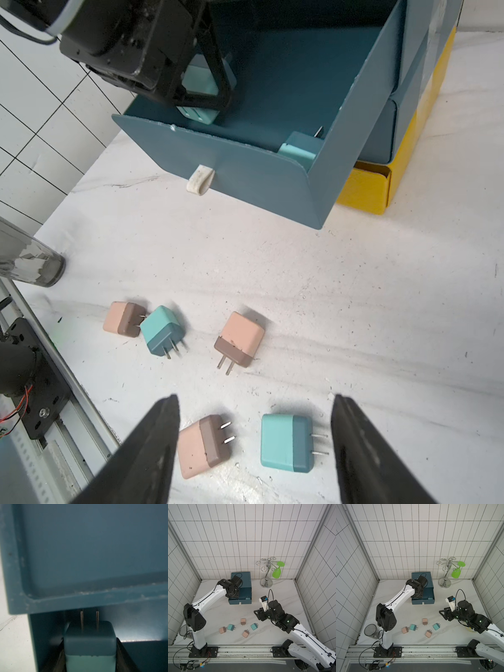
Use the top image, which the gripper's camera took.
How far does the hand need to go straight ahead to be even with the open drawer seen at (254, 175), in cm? 11 centimeters
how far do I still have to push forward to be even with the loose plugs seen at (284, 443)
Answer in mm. 96 millimeters
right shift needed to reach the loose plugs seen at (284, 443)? Yes
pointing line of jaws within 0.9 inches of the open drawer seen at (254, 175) No
